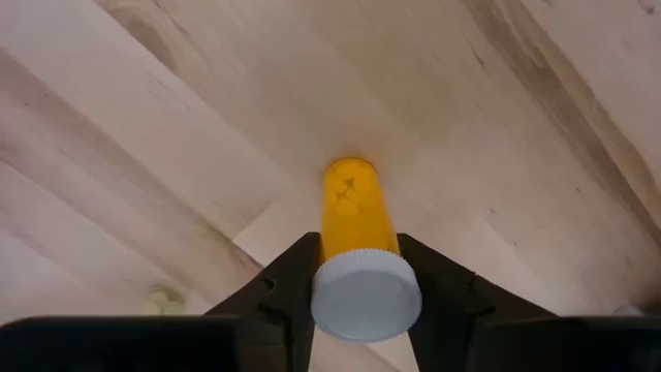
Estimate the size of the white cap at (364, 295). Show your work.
Actual size ≈ 2.3 cm
Endpoints: (313, 295), (420, 295)
Size in the image = 420 - 313 = 107 px
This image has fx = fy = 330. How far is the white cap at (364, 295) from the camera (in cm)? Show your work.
Distance = focal length × actual size / size in the image = 330 × 2.3 / 107 = 7.1 cm
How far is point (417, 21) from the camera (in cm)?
9.8
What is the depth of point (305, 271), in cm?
7.7
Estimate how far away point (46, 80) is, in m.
0.129
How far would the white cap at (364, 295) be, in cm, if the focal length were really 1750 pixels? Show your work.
Distance = focal length × actual size / size in the image = 1750 × 2.3 / 107 = 37.6 cm
